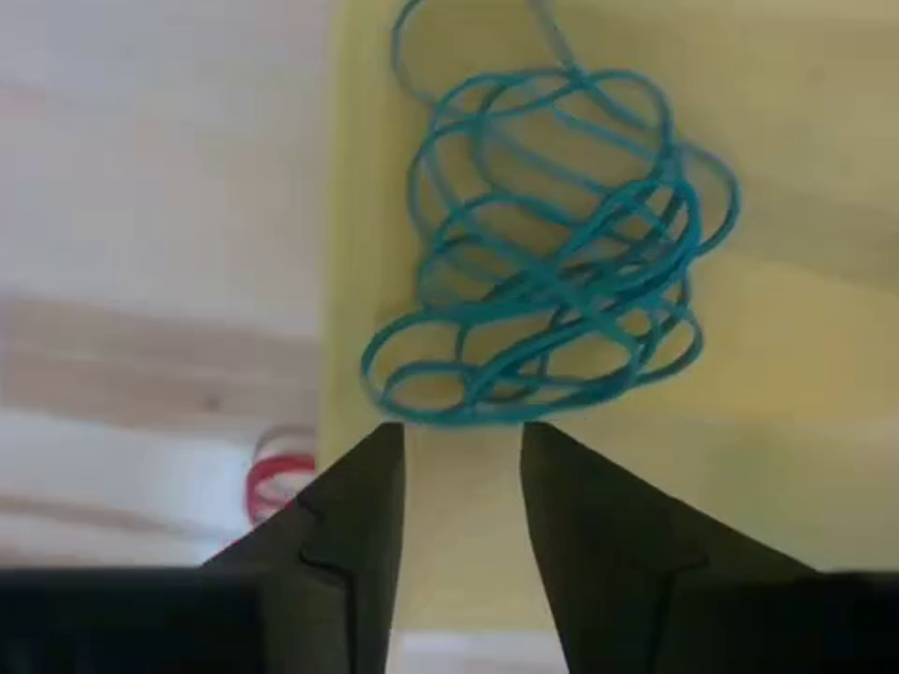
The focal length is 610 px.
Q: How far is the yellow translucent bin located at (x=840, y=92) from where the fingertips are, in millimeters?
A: 122
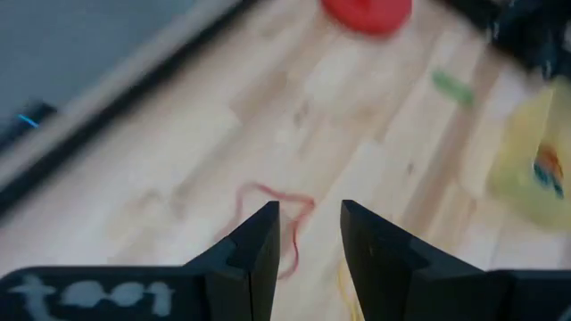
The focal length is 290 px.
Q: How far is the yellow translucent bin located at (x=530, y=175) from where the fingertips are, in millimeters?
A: 376
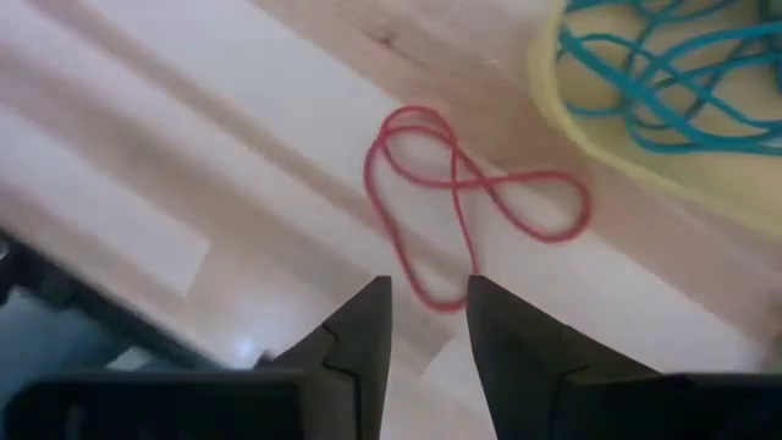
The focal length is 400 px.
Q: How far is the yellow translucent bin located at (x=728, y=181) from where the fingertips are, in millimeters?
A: 100
